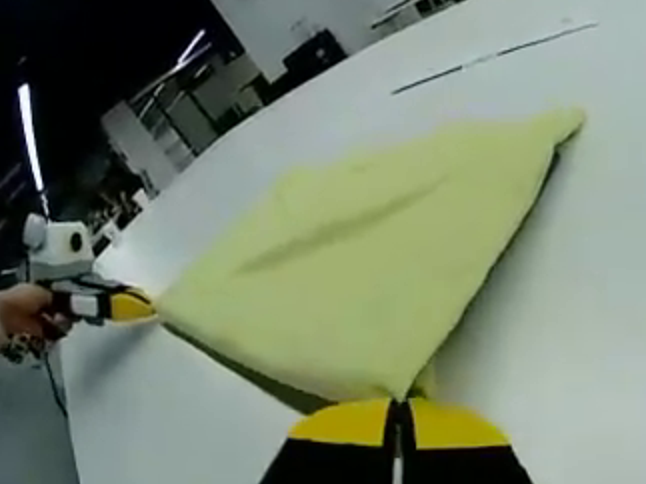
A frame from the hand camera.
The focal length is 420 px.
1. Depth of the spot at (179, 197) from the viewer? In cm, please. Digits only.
112.9
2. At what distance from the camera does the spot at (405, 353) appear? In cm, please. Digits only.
15.3
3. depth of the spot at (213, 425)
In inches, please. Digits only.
8.4
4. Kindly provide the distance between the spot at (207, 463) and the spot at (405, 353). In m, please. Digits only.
0.123
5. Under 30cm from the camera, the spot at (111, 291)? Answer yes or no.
no
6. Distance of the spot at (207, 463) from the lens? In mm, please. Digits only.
191
